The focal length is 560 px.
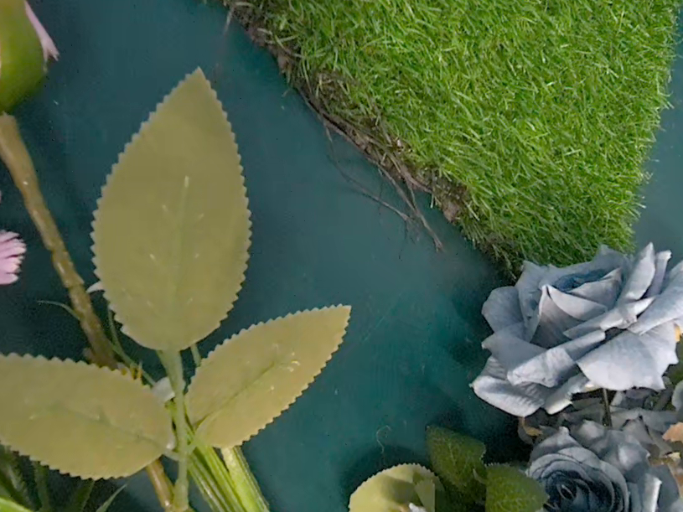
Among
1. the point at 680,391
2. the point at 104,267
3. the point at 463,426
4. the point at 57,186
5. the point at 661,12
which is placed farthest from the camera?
the point at 661,12

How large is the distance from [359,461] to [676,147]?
0.993 feet

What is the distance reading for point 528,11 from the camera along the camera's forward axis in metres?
0.287

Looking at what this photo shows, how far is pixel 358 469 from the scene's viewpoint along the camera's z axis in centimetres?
22.3

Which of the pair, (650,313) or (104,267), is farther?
(650,313)

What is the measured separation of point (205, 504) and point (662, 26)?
36.8 centimetres

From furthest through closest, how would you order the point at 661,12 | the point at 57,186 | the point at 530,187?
the point at 661,12 → the point at 530,187 → the point at 57,186

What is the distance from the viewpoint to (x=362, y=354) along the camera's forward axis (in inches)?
9.06

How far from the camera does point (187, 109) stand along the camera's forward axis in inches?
6.00

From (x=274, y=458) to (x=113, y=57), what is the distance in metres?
0.141

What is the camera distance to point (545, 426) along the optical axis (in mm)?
233

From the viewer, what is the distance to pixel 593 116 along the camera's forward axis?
1.002 feet

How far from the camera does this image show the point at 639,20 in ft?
1.115

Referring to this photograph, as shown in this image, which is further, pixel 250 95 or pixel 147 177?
pixel 250 95

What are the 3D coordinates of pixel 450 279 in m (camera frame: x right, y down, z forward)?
(0.051, 0.011, 0.256)

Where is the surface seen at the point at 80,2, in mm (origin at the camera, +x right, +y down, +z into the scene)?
(-84, -77, 193)

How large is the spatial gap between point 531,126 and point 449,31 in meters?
0.061

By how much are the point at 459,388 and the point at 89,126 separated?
0.176 meters

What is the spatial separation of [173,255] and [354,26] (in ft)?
0.409

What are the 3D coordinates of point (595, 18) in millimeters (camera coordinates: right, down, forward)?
(148, -128, 317)

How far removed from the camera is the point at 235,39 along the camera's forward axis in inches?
8.56

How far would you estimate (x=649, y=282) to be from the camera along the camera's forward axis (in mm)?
220

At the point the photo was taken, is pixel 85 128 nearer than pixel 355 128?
Yes
